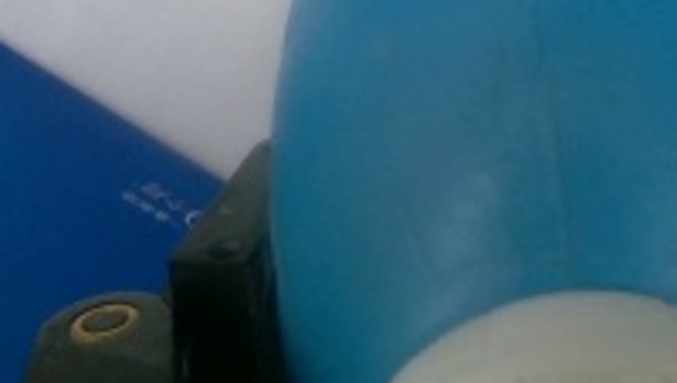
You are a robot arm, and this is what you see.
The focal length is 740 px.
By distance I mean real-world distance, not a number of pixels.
[request] How far is the spot at (411,191) from the spot at (492,15)? Don't use digits.
[reply] two centimetres
[request] Need to know if the spot at (157,18) is further from the camera than the spot at (411,191). (yes/no)
[reply] yes
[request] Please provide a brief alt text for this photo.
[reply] Close-up of a rounded blue object beside a dark block
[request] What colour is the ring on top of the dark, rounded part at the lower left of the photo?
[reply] The ring is a golden tan colour.
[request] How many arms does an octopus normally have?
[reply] An octopus normally has eight arms.
[request] Looking at this photo, what's the depth of the spot at (556,235)? Don't use digits.
[reply] six centimetres
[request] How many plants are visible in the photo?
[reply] None are visible
[request] Guess how far the spot near (556,83) is from the lens. Don't use digits.
[reply] seven centimetres
